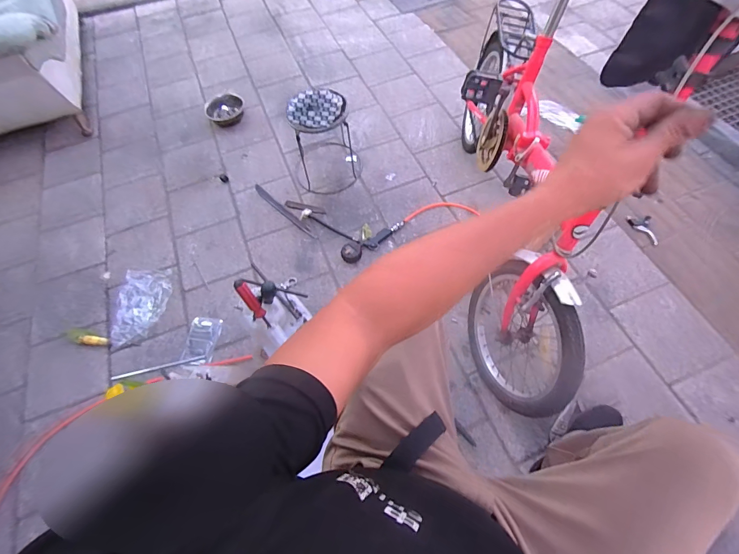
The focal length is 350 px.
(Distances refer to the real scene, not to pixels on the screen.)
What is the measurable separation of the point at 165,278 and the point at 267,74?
3.831 feet

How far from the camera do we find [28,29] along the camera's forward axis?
1360 millimetres

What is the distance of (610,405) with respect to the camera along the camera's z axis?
97.0 centimetres

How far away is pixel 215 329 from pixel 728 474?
3.845 ft

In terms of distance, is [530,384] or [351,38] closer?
[530,384]

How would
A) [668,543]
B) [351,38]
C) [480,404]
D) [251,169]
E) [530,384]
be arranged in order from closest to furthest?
[668,543]
[530,384]
[480,404]
[251,169]
[351,38]

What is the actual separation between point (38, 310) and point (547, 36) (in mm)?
1770

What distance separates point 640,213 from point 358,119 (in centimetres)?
115.0

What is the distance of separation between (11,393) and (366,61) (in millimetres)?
1918

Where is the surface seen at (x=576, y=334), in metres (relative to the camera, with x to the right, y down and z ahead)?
(0.427, 0.118, 0.733)

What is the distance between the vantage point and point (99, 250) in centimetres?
132.3

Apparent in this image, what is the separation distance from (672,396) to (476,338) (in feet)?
1.842

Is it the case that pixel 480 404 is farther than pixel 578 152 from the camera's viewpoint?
Yes

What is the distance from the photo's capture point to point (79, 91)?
1.718m

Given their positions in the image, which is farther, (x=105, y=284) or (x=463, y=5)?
(x=463, y=5)

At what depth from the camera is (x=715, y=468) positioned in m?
0.432

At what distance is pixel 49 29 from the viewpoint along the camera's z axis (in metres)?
1.556

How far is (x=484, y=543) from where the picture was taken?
0.344 metres

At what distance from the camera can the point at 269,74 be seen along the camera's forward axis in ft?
5.811

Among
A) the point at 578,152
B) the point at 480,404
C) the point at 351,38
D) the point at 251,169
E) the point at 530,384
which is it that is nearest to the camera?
the point at 578,152

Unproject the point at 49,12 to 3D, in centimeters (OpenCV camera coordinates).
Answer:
(-146.6, -121.5, 162.6)

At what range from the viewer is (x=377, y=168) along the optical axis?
1.444 meters

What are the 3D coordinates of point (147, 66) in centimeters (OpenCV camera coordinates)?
(-119.6, -113.1, 190.6)
